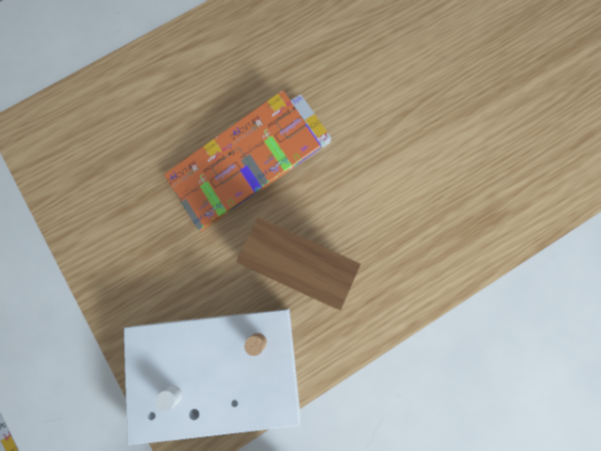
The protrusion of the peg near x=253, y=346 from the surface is 2.3cm.
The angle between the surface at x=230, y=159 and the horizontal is 9°.
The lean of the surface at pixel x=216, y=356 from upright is 90°.
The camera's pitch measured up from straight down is 10°.
